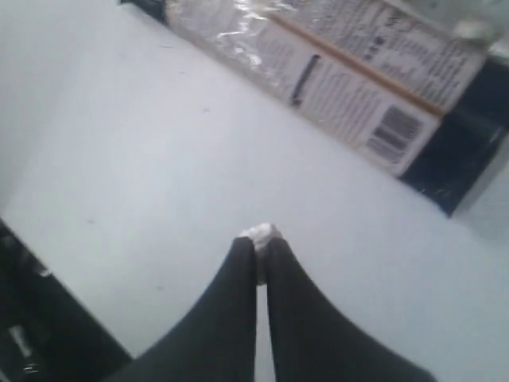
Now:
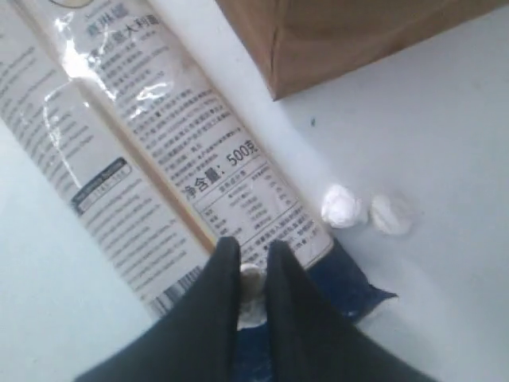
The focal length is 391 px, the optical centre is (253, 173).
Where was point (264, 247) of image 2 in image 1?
[435, 75]
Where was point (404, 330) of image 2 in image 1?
out of view
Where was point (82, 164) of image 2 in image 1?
[291, 69]
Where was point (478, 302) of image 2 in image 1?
out of view
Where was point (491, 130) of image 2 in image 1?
out of view
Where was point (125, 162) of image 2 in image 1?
[318, 56]
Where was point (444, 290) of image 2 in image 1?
out of view
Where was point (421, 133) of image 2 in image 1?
out of view
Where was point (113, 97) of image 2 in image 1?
[299, 17]
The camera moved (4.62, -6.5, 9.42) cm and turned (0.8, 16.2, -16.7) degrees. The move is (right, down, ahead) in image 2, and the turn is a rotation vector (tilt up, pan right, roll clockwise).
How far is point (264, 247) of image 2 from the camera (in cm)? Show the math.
Match in image 1: (435, 75)
Lens distortion: small
Corrected for the turn = (435, 75) rotated by (-0.8, -16.2, 16.7) degrees = (332, 125)
Disparity in y = 125 − 247 = -122 px
Pixels from centre = 125 − 173 = -48 px
Depth = (focal length × move down − pixels from centre × move ahead) ÷ disparity = (391 × (-6.5) − (-48) × 9.42) ÷ (-122) = (-2541.5 − (-452.16)) ÷ (-122) = -2089.34 ÷ (-122) = 17.1 cm
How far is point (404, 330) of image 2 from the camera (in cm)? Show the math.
Match in image 1: out of view, so can't triangulate
Depth ≈ 18.1 cm
